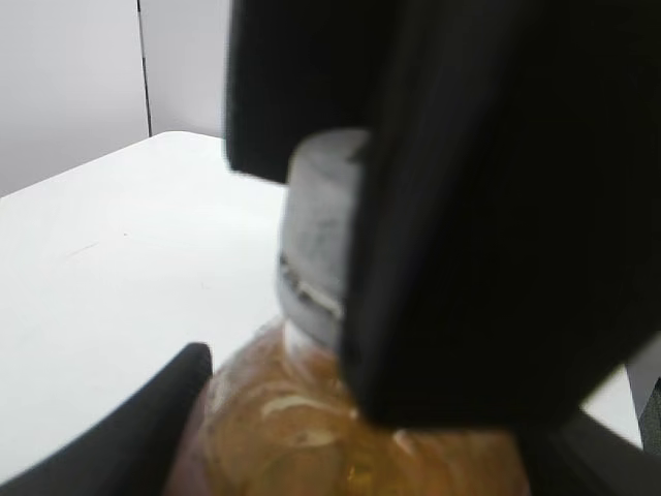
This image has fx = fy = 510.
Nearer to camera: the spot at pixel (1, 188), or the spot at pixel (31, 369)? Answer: The spot at pixel (31, 369)
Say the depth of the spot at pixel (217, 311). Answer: About 37.1 cm
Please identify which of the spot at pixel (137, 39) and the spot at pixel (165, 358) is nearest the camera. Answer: The spot at pixel (165, 358)
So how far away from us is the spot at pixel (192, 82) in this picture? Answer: About 69.3 cm
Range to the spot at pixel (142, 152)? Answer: About 66.7 cm
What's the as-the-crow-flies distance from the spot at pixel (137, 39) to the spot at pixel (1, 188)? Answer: About 25.9 cm
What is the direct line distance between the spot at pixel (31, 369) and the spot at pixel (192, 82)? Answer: About 47.7 cm
